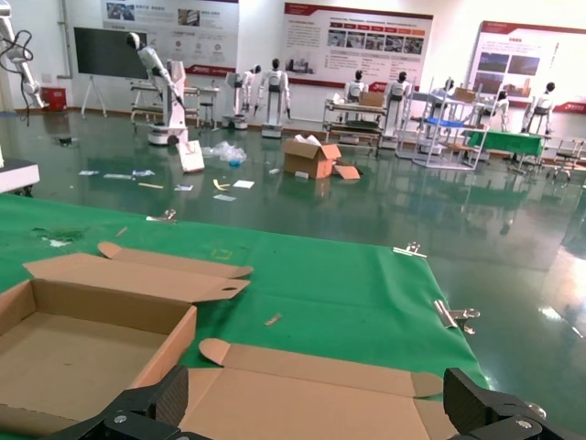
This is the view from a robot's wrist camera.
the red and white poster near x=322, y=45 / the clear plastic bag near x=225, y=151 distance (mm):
3393
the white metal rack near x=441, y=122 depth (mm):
6346
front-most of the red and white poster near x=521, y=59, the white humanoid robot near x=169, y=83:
white humanoid robot
